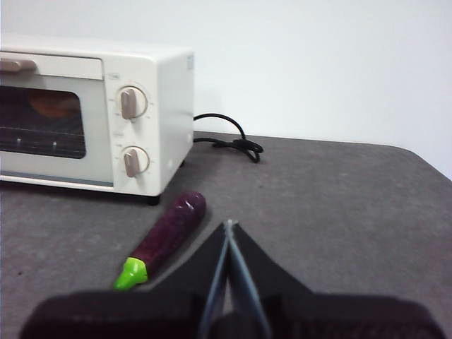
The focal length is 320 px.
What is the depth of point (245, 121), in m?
0.795
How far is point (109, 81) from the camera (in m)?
0.372
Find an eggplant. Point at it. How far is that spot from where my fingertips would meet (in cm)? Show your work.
Where the fingertips would meet: at (231, 229), depth ≈ 13.4 cm
Eggplant: at (166, 236), depth ≈ 34.6 cm
Ahead = object depth − fingertip depth = 34.6 − 13.4 = 21.2 cm
Right of the fingertips ≈ -7.1 cm
Down from the fingertips ≈ 4.9 cm
Distance = √(ahead² + right² + down²) = √(21.2² + (-7.1)² + 4.9²) = 22.9 cm
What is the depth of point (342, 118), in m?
0.776
